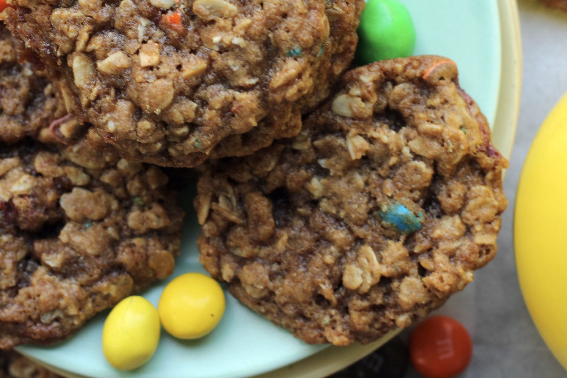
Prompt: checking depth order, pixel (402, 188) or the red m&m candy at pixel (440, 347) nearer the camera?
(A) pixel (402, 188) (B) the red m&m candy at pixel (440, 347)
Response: A

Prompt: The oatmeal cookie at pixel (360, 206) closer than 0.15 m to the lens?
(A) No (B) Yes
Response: A

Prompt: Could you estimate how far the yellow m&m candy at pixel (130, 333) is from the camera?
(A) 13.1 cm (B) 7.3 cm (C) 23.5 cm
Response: C

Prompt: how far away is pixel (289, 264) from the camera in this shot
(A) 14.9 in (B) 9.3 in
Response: B

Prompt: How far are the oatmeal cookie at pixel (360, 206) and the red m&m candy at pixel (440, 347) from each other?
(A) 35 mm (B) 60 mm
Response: B

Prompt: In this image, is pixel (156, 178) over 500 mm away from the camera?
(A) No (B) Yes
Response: A

